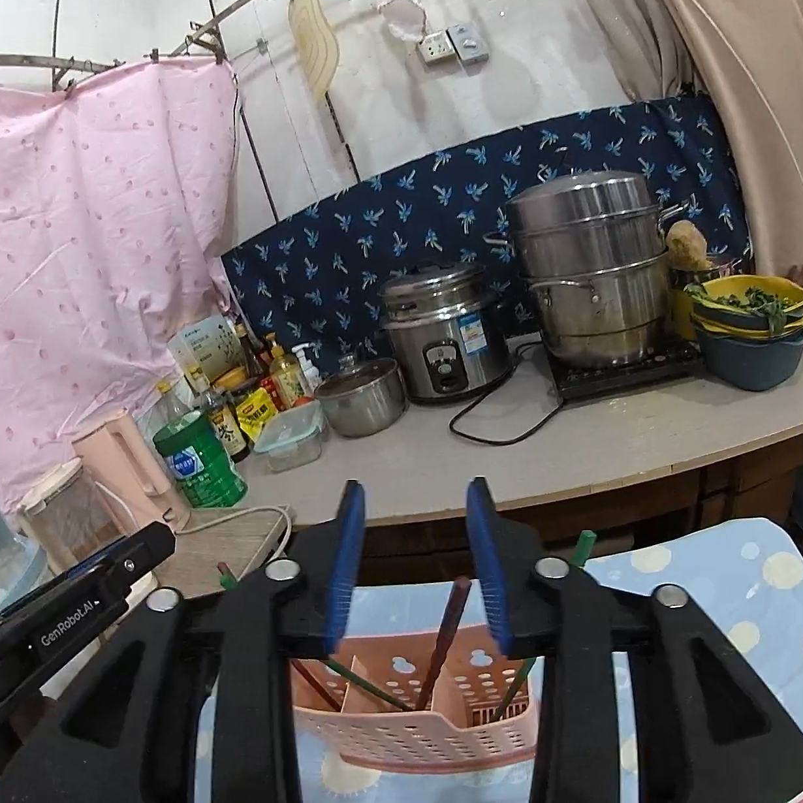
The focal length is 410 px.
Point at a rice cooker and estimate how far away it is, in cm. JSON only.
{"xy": [443, 327], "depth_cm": 75.5}
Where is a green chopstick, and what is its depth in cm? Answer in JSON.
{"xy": [584, 545], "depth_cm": 19.3}
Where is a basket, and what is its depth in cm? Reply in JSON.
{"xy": [454, 736], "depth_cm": 19.4}
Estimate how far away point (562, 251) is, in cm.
58.4
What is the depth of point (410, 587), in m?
0.46
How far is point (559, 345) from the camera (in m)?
0.69
